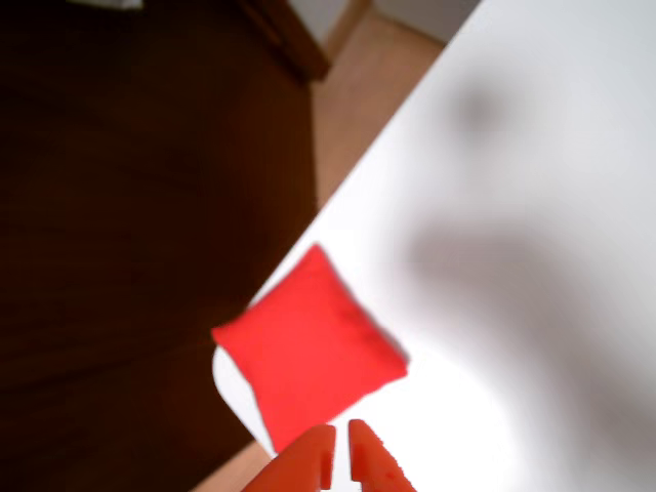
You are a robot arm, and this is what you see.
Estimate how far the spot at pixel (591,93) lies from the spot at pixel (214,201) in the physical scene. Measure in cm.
45.7
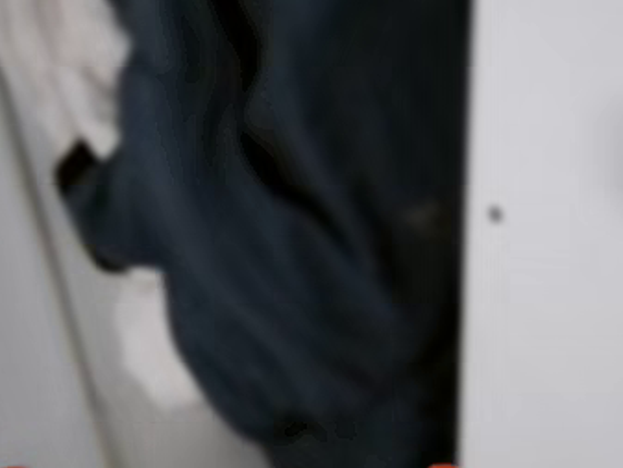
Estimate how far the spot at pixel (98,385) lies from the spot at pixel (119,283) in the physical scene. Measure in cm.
55.5
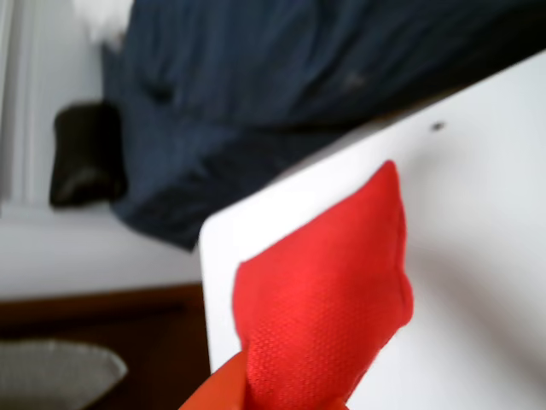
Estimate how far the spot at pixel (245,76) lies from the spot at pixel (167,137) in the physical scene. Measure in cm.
32.2
